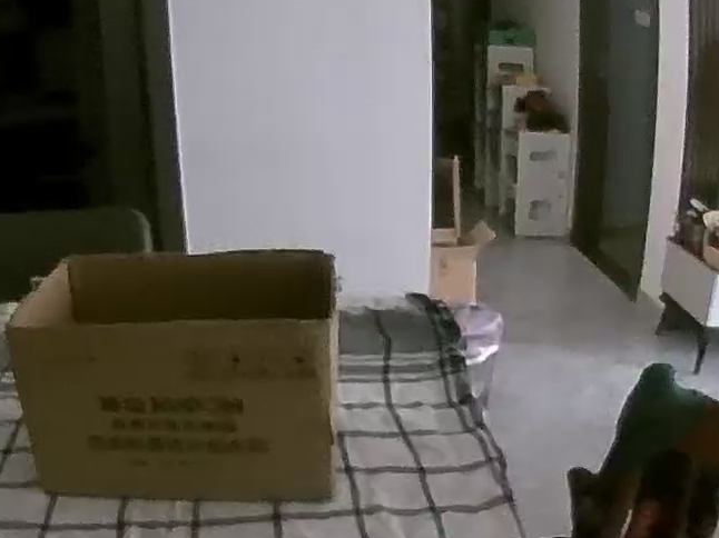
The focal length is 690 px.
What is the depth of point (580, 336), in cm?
239.2
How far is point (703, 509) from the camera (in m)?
0.498
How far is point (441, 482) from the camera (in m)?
0.509
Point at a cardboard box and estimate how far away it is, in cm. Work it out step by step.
Position in the image: (168, 376)
Edges: (15, 380), (336, 374)
Apparent size = sqrt((336 - 15)^2 + (380 - 374)^2) = 321 px
True size: about 22.7 cm
Distance from the camera = focal length * true size / apparent size = 690 * 22.7 / 321 = 48.8 cm
